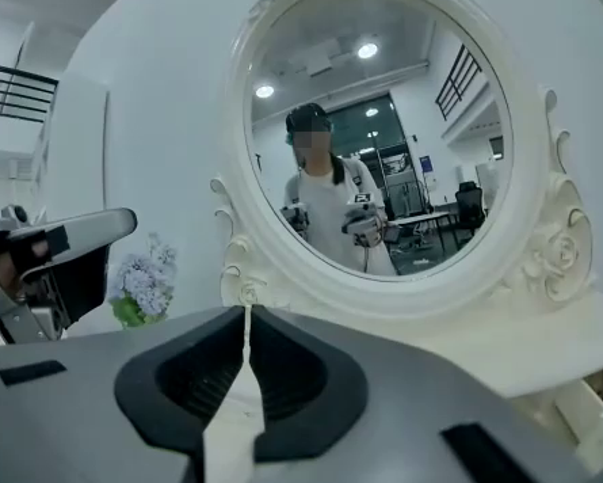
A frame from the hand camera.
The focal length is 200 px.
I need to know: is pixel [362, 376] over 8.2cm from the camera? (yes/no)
No.
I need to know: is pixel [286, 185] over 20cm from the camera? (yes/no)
Yes.
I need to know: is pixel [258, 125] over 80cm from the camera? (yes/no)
No.
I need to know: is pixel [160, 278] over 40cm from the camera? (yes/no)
No.
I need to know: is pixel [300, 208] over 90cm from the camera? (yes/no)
No.
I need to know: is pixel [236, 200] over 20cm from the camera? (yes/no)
Yes.
